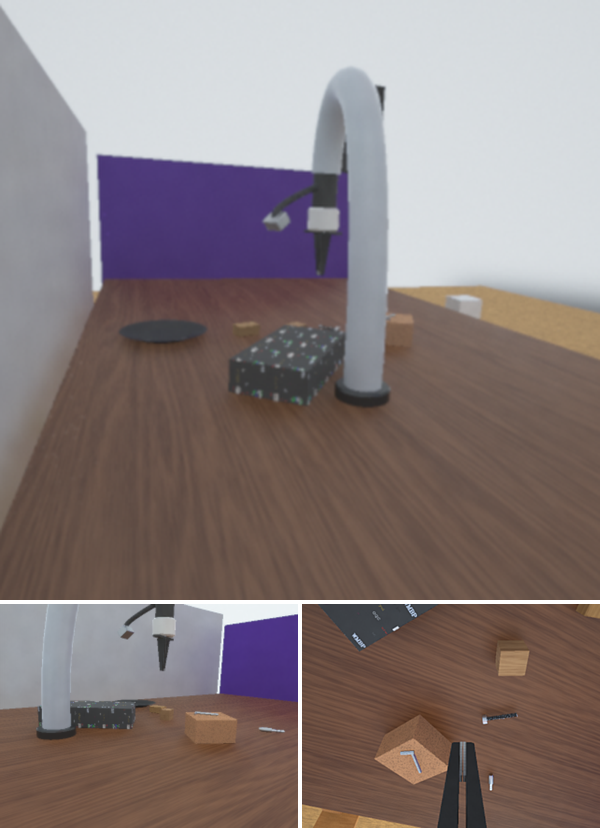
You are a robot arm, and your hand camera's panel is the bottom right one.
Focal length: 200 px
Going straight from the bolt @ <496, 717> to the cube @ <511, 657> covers 12.0 centimeters.
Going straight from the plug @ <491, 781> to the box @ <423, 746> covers 20.9 centimeters.
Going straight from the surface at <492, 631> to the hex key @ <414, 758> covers 22.1 centimeters.
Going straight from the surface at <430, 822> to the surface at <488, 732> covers 41.4 centimeters.
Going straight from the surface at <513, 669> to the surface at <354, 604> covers 18.3 centimeters.
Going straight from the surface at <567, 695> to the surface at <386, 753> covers 29.9 centimeters.
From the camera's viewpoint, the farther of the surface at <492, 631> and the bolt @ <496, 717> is the bolt @ <496, 717>.
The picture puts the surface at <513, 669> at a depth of 24.4 centimeters.
